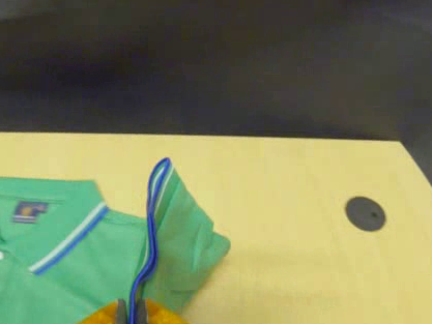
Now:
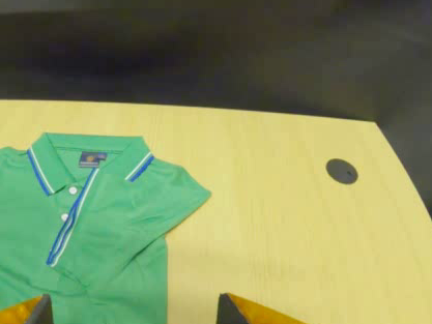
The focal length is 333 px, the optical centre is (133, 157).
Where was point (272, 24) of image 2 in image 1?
[267, 19]
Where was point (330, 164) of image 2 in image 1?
[351, 204]
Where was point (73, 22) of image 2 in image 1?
[13, 32]
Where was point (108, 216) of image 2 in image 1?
[40, 290]
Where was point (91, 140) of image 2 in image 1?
[31, 185]
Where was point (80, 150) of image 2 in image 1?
[15, 199]
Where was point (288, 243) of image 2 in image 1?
out of view
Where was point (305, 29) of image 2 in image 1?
[310, 24]
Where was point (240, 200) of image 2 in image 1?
[227, 267]
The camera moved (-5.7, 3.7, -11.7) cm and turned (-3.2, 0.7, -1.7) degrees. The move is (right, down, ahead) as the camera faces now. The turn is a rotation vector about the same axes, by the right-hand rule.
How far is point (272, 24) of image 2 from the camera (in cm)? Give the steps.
In image 1: (267, 19)
Lens distortion: too large to triangulate
Depth by eye ≈ 43.3 cm
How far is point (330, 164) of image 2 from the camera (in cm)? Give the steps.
In image 1: (351, 204)
Lens distortion: too large to triangulate
Depth by eye ≈ 44.3 cm
